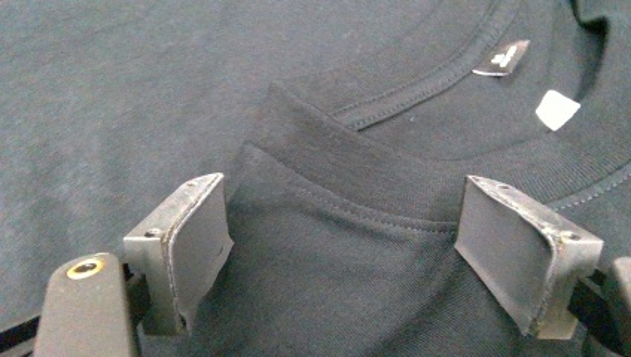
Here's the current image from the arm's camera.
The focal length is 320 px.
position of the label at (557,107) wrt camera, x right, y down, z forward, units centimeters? (9.5, -2.8, 12.6)
